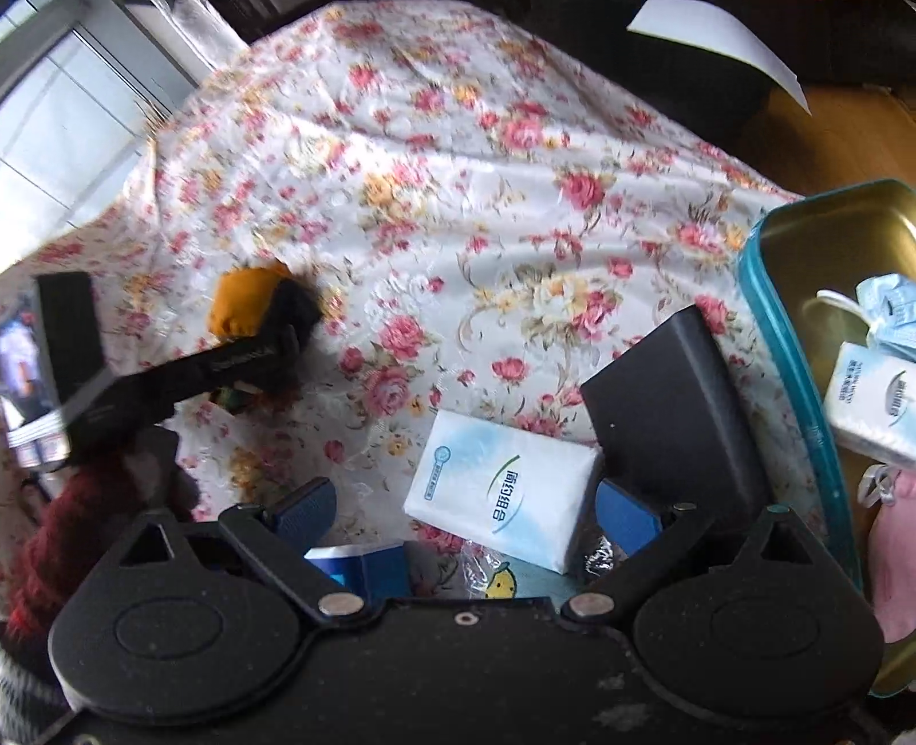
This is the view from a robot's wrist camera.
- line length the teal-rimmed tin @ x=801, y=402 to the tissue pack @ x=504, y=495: 146 mm.
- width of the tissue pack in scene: 46 mm.
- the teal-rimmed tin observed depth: 155 mm.
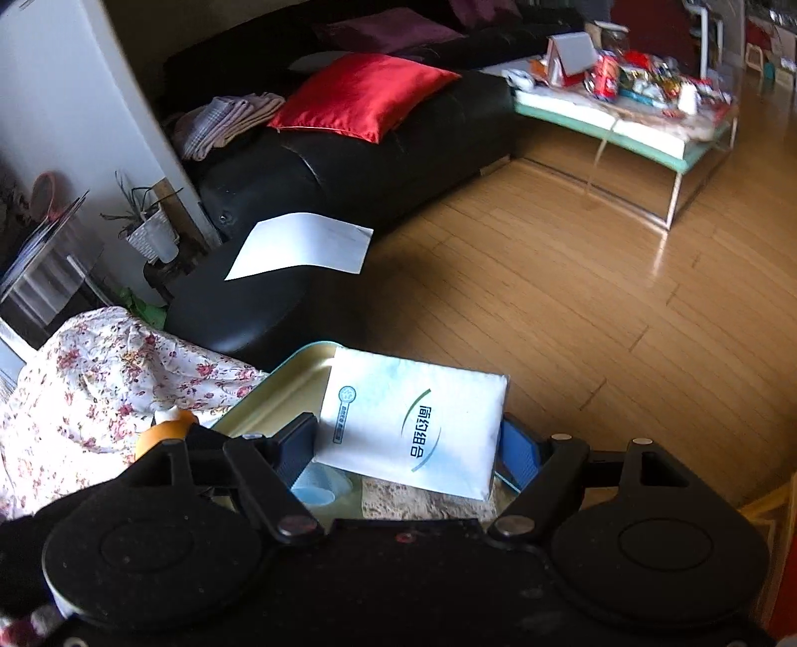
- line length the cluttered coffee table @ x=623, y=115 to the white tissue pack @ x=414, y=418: 1000 mm.
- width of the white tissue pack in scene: 43 mm.
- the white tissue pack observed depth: 125 mm.
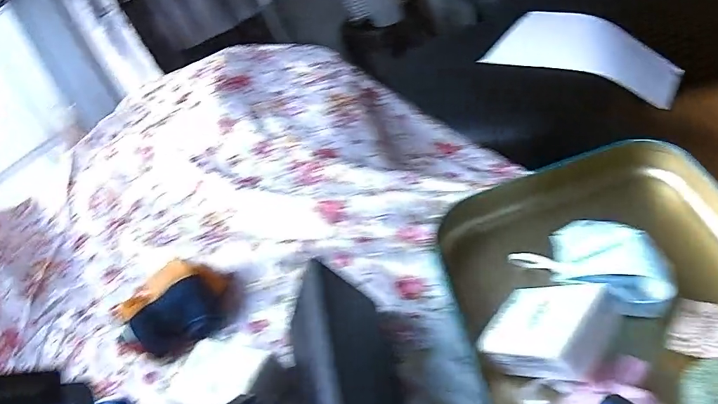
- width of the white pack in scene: 50 mm.
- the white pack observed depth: 253 mm.
